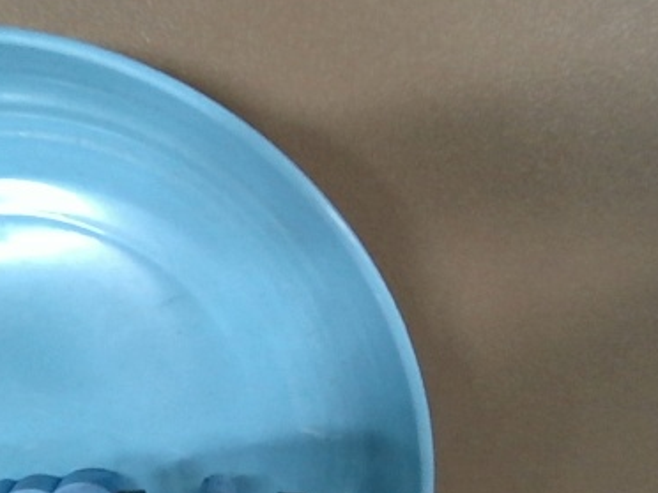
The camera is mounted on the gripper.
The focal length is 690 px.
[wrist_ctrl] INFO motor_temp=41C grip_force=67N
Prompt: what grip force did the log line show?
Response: The log shows a grip force of 67 N.

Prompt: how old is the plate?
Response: can't tell from a photo

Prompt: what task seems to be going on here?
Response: unclear, maybe reaching over a plate

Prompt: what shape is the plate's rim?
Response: curved, looks round

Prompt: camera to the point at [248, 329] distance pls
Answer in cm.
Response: 16.5

